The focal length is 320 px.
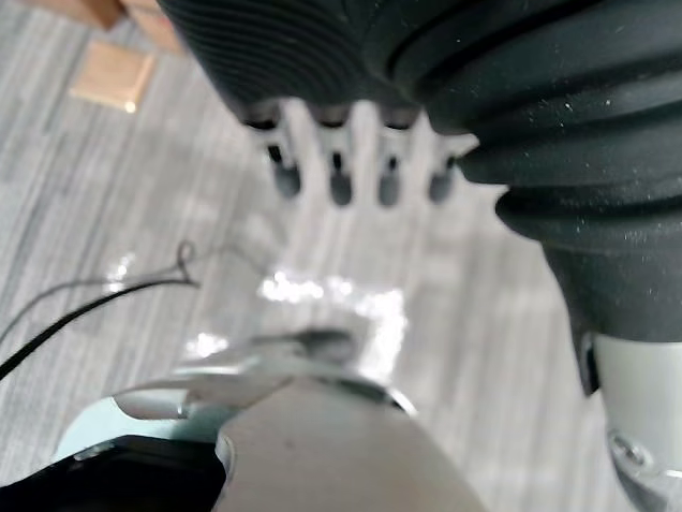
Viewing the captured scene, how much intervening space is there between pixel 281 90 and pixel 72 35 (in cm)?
75.7

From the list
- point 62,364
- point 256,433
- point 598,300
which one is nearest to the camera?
point 598,300

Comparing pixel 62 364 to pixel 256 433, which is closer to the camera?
pixel 256 433

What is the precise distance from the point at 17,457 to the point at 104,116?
21.88 inches

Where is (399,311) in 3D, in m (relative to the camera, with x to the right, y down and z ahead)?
(0.104, 0.099, 0.568)

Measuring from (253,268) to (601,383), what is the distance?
510mm

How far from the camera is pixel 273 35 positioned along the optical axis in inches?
2.90

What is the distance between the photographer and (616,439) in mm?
110

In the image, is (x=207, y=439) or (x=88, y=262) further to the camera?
(x=88, y=262)

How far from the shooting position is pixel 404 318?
568mm

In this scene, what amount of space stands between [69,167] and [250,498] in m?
0.667

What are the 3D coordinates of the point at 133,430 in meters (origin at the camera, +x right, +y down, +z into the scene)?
(-0.094, 0.079, 0.148)

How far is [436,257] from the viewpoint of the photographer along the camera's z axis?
1.913ft

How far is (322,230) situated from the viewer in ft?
1.885

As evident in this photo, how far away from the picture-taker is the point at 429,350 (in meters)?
0.565

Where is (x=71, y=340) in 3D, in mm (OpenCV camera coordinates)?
(-421, 133, 519)

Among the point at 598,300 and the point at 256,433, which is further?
the point at 256,433

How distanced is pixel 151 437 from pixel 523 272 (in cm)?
61.9

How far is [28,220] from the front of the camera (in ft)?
1.786

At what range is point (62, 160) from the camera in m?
0.563

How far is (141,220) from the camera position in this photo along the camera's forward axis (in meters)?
0.559

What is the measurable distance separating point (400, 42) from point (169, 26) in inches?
27.17

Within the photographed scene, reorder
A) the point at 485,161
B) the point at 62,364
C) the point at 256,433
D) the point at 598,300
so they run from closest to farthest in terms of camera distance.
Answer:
the point at 485,161
the point at 598,300
the point at 256,433
the point at 62,364
